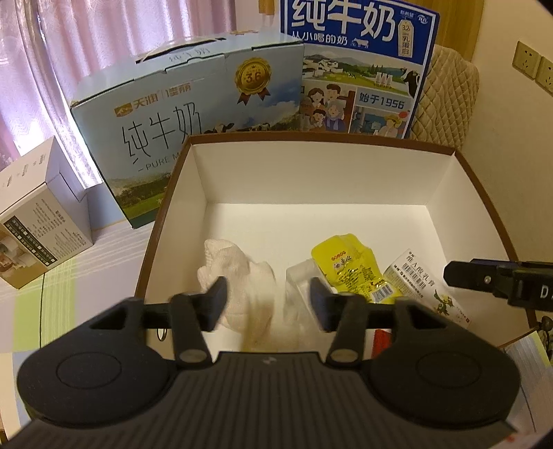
[request] I'd like the distance from the camera to the point at (127, 336).
1) 6.3 cm
2) 24.7 cm
3) 12.5 cm
4) 49.0 cm
[reply] 1
[request] Compute the depth of the point at (128, 419) in camera coordinates.
1) 9.1 cm
2) 5.6 cm
3) 14.8 cm
4) 3.4 cm
[reply] 4
[request] Which is closer: the point at (355, 353), the point at (339, 80)?
1) the point at (339, 80)
2) the point at (355, 353)
[reply] 2
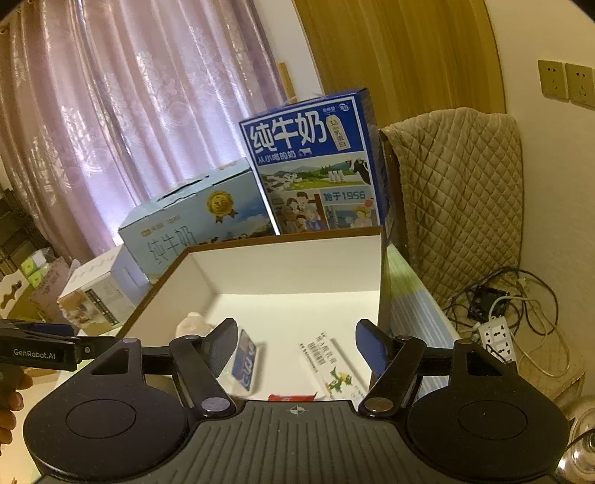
[request] I'd like the distance from the camera to the point at (244, 63).
1) 70.0 cm
2) 149.4 cm
3) 102.3 cm
4) 218.1 cm
[reply] 3
[request] Compute the depth of the point at (392, 162) in camera coordinates.
1) 51.0 cm
2) 33.2 cm
[reply] 1
[request] Which is closer: the point at (486, 255), the point at (76, 151)?
1) the point at (76, 151)
2) the point at (486, 255)
[reply] 2
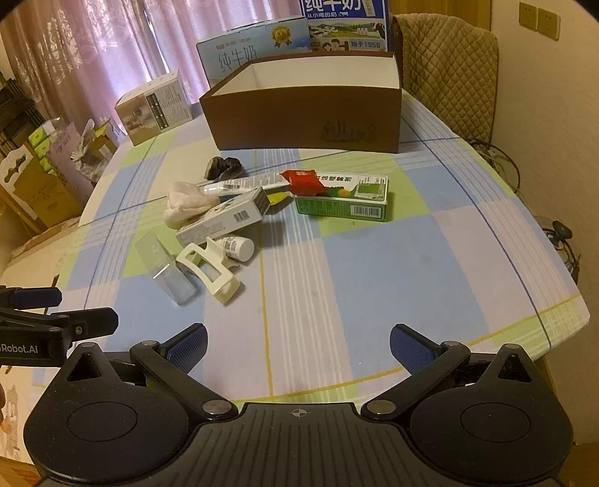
[request] I'd like the distance from the camera to the point at (529, 236).
1) 15.5 cm
2) 28.3 cm
[reply] 2
[request] Compute the depth of the point at (228, 258) in camera coordinates.
1) 32.9 cm
2) 57.4 cm
3) 18.9 cm
[reply] 1
[request] Which is closer: the point at (322, 55), the point at (460, 212)?
1) the point at (460, 212)
2) the point at (322, 55)
[reply] 1
